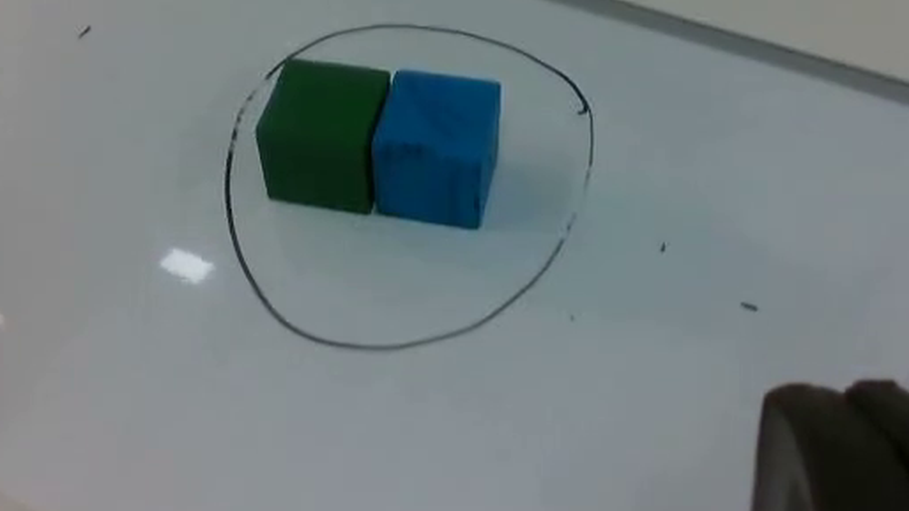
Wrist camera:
the green cube at column 315, row 128 measured width = 2.0 inches
3D distance between the blue cube at column 437, row 128 and the green cube at column 315, row 128 = 2.1 inches
measured depth of the blue cube at column 437, row 128 = 18.1 inches
